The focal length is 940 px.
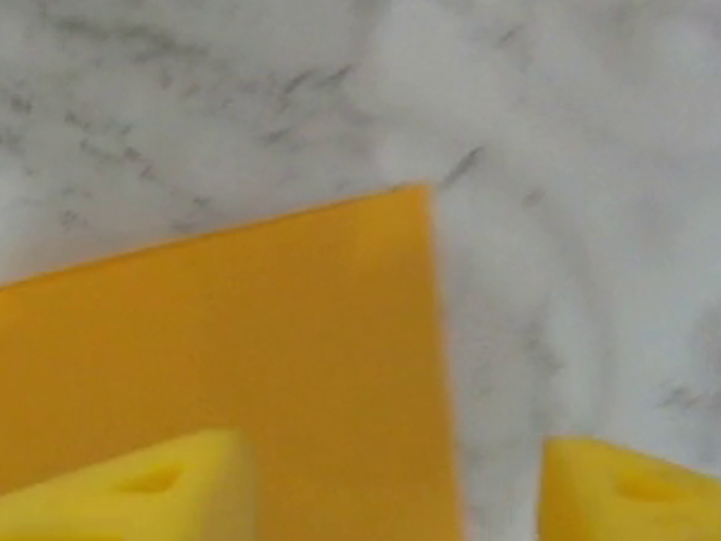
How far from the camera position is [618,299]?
9.45 inches

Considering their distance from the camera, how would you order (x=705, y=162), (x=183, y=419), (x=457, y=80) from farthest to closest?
(x=705, y=162), (x=457, y=80), (x=183, y=419)

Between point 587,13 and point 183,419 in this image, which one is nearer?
point 183,419

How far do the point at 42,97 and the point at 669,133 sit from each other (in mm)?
166

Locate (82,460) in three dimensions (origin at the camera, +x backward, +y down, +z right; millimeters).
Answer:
(-156, 30, -45)

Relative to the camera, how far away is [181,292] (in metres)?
0.163

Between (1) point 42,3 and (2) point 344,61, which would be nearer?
(1) point 42,3

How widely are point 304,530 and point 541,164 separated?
96mm

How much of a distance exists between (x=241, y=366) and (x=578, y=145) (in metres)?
0.101

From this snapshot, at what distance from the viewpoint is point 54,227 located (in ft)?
0.487

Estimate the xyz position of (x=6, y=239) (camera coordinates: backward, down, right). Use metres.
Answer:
(-0.144, -0.005, -0.054)

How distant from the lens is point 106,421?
6.23 inches

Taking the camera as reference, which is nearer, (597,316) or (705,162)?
(597,316)

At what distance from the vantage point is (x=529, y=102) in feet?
0.694

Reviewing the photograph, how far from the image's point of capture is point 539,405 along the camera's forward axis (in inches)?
8.88

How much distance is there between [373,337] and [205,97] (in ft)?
0.197

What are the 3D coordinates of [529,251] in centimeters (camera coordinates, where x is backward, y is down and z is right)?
(-21.7, -0.5, 3.9)

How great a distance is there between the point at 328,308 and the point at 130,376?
0.041 m

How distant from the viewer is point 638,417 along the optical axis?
0.822ft

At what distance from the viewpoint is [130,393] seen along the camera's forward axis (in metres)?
0.160

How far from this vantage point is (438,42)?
0.192m

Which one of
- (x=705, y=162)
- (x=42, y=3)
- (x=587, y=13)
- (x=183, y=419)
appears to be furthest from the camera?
(x=705, y=162)

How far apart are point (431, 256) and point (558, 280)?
4.2 cm
